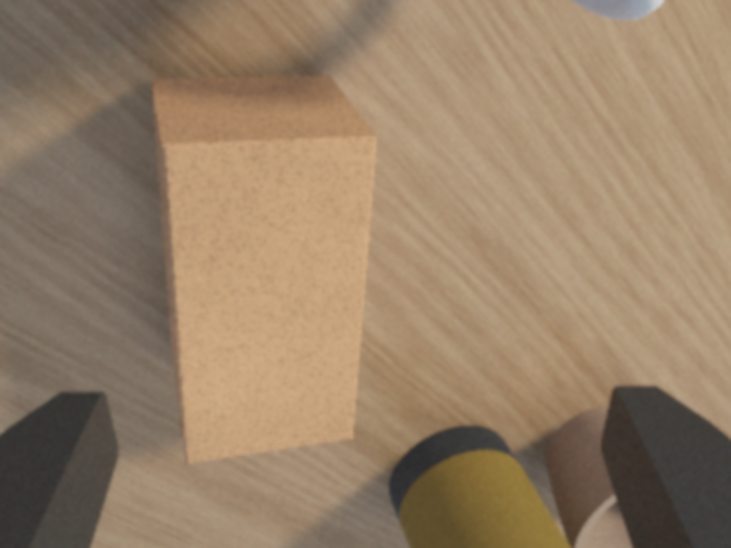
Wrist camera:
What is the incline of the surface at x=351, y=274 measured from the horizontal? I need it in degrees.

1°

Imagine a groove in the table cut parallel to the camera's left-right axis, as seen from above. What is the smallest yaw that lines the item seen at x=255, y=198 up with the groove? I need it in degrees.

86°

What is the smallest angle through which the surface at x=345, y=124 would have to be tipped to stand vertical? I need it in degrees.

0°

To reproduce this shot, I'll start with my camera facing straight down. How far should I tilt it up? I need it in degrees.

36°

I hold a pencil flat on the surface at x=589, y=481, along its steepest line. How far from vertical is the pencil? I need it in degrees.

12°

